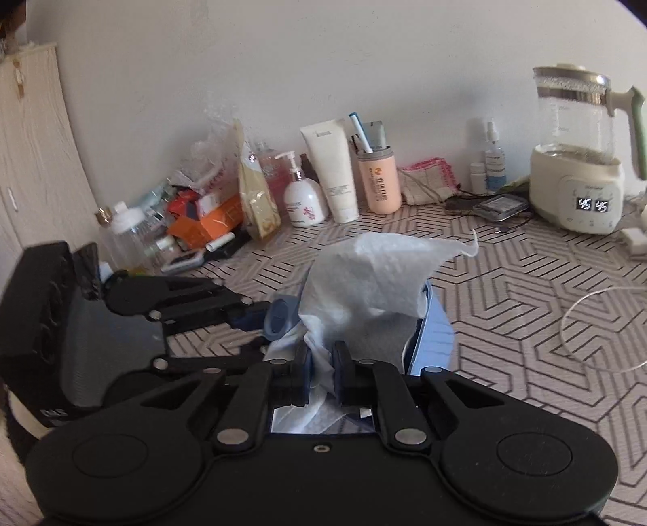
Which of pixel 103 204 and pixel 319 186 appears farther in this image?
pixel 103 204

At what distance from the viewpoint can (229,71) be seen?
0.54 m

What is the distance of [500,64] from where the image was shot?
1.183 ft

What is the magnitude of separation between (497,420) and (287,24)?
0.69 meters

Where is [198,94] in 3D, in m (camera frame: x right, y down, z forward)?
(-0.302, -0.465, 0.595)

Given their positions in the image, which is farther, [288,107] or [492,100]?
[288,107]

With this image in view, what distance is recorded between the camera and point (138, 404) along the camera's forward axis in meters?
0.06

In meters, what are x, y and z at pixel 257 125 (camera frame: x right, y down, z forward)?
(-0.142, -0.352, 0.601)

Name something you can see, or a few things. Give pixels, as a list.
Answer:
- handle [281, 315]
- white wipe [376, 275]

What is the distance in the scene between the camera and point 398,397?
74 mm

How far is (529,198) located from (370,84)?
0.35 m

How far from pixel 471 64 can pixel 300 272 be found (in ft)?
1.58

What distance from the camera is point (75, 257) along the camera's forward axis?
0.43 metres

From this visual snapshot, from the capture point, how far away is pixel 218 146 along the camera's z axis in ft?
1.72

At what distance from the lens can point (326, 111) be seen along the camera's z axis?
0.54m

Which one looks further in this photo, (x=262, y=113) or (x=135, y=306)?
(x=262, y=113)

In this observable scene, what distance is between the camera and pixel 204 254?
54.2 cm

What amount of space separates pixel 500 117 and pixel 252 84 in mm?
512
